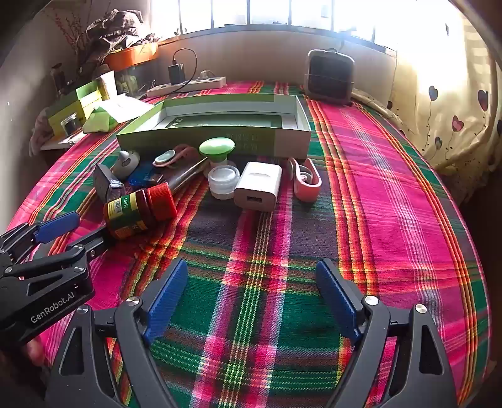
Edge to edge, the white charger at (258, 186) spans 3.2 cm.
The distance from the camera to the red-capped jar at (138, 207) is 12.3 cm.
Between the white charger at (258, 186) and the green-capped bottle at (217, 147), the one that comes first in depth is the white charger.
